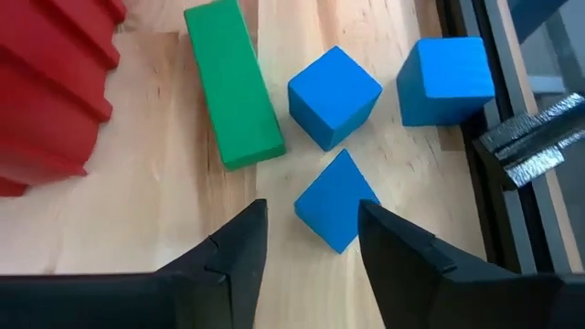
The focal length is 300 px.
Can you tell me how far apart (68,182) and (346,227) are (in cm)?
14.2

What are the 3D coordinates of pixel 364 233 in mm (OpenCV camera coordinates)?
(23, 22, 95)

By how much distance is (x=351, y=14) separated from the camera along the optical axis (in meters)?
0.176

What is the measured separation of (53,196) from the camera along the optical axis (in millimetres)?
149

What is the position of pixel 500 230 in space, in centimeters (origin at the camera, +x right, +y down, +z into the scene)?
(9.0, 2.8, 12.6)

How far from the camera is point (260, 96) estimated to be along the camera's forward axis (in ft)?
0.481

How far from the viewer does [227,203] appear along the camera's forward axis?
0.478 ft

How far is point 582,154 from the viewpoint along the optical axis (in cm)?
13.7

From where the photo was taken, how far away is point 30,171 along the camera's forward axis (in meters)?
0.130

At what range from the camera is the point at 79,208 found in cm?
14.7

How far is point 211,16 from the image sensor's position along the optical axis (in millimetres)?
160

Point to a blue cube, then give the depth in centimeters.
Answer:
(335, 198), 12.7 centimeters

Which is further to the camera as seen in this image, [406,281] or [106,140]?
[106,140]

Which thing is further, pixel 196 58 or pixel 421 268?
pixel 196 58

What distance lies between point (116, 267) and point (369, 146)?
13.6cm

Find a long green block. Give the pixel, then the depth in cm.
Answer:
(232, 82), 14.9 cm

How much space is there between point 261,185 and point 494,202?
0.106 m

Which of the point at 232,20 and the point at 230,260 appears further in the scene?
the point at 232,20

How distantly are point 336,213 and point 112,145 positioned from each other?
122mm
